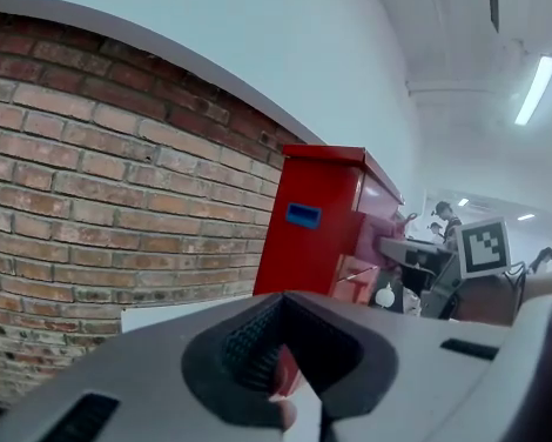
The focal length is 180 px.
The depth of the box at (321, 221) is 29.8 centimetres.
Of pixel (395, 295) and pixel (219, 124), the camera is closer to pixel (219, 124).
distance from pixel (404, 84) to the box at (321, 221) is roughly 216.5 centimetres
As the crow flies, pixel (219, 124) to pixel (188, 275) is 49.2 centimetres.
